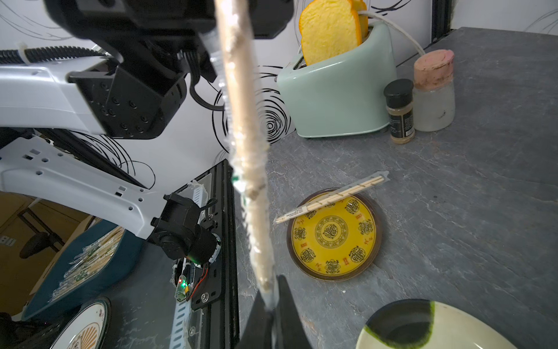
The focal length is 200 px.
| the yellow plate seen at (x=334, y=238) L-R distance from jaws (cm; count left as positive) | -9.7 |
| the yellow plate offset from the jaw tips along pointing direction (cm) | 17.8 |
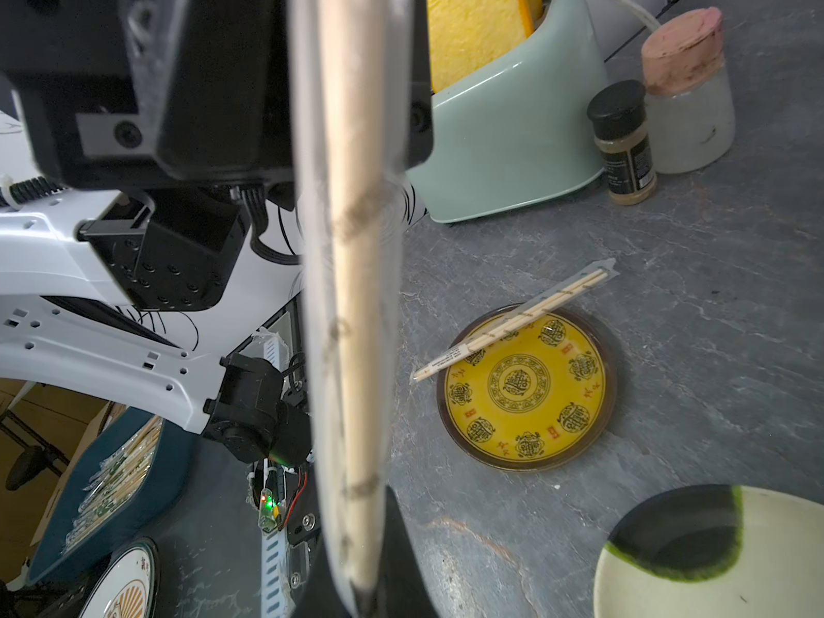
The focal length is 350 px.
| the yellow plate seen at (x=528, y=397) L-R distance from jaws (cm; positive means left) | -14.5 |
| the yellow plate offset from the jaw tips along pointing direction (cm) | 17.9 |
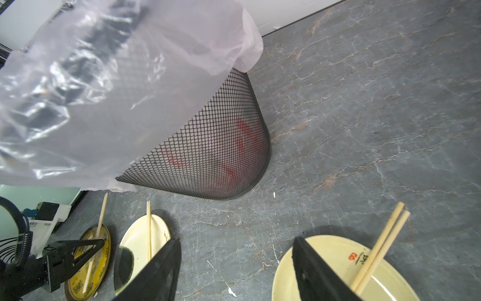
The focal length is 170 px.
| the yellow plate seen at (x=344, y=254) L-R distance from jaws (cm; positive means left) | -13.2 |
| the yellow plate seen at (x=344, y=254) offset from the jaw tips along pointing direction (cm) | 6.9 |
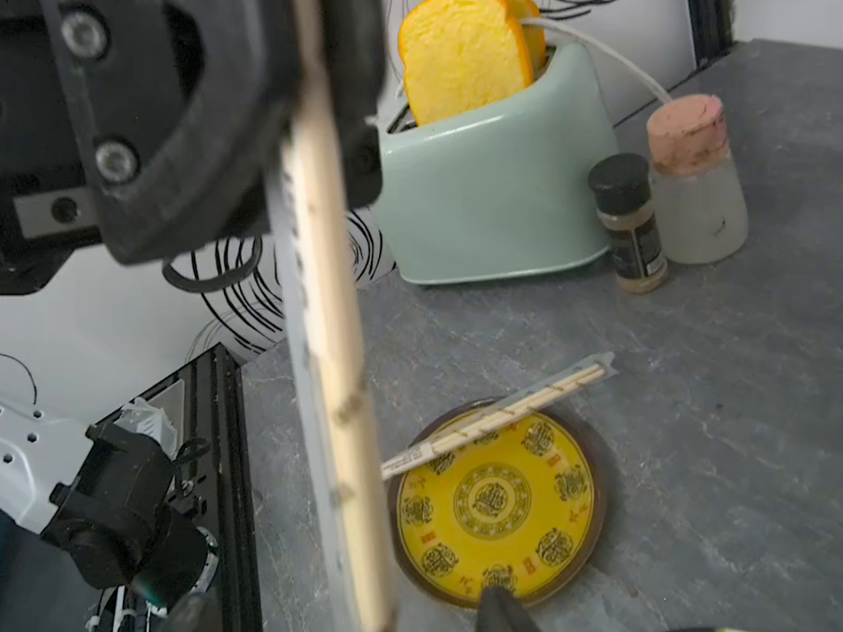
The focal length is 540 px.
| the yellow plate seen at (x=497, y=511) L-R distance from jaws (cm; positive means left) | -10.3 |
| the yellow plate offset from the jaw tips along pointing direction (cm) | 21.3 |
